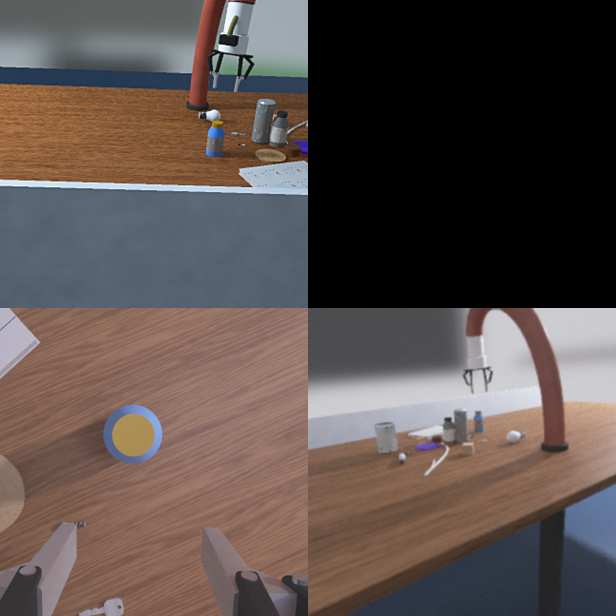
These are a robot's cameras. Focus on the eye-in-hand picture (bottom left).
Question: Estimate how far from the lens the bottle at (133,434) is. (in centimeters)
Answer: Approx. 20.9 cm

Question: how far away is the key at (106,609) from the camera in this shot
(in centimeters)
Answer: Approx. 32.1 cm

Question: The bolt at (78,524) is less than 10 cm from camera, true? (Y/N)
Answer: N

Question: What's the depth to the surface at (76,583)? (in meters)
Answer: Approx. 0.318 m

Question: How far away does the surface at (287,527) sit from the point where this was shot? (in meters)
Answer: Approx. 0.332 m

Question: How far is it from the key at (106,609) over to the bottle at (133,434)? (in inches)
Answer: Approx. 8.3 in

